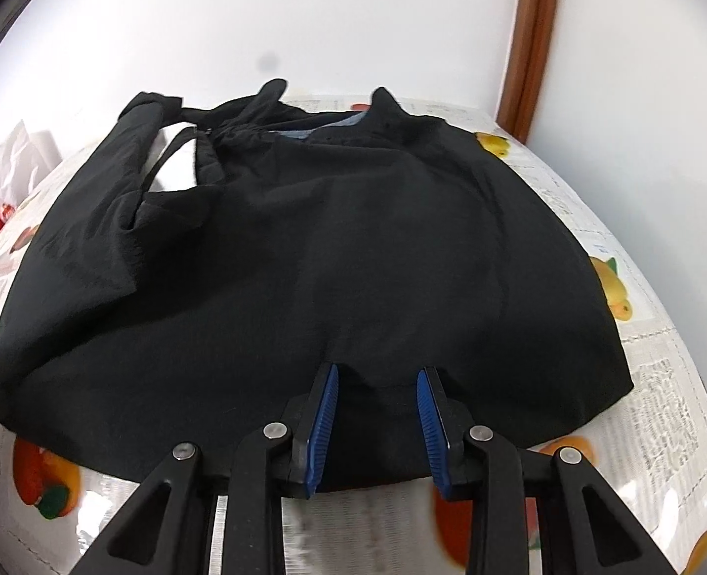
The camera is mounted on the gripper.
- Hey, which is nearer the camera, pixel (286, 172) or pixel (334, 240)?
- Pixel (334, 240).
- Pixel (550, 61): more than 600 mm from the lens or not?
- No.
- What's the spatial distance between pixel (163, 353) and pixel (416, 517)?
- 139 mm.
- Depth-wise, how much farther is pixel (553, 118) than pixel (163, 353)?
- 216 mm.
